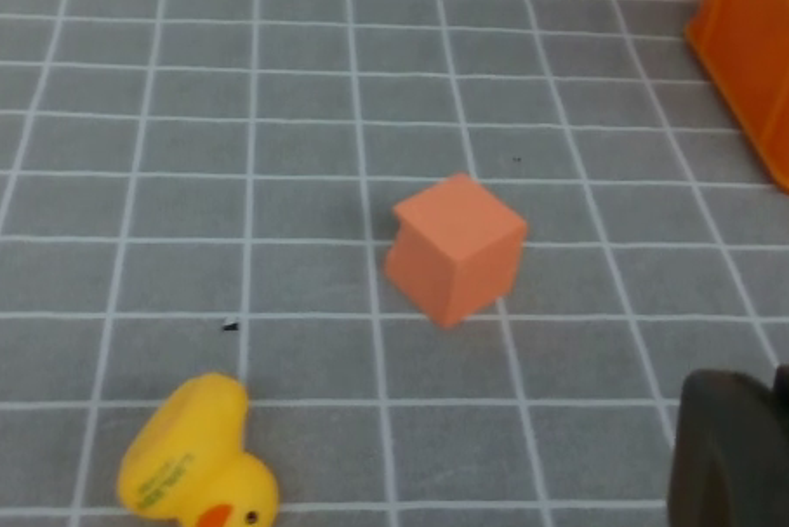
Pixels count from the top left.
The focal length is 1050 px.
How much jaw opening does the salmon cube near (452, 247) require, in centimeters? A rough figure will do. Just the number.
6
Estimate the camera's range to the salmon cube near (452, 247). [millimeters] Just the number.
377
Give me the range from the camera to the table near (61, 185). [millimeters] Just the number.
447
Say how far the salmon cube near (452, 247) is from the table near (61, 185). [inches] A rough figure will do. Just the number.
7
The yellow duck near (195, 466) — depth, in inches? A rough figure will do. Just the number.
12
